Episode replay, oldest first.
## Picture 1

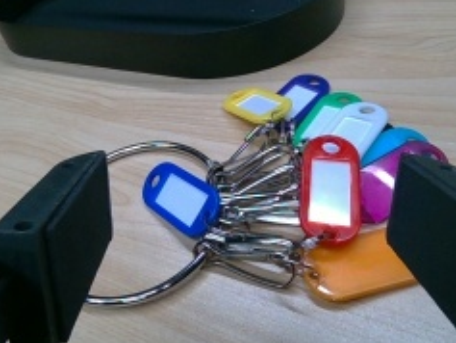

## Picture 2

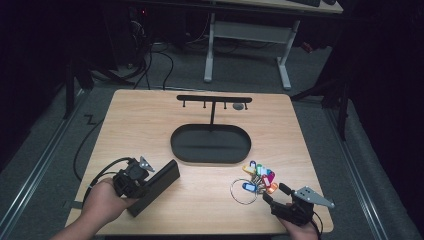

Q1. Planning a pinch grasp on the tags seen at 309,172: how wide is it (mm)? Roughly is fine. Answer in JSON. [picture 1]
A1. {"answer_mm": 21}

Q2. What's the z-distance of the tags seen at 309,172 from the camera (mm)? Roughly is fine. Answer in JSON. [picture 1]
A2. {"answer_mm": 155}

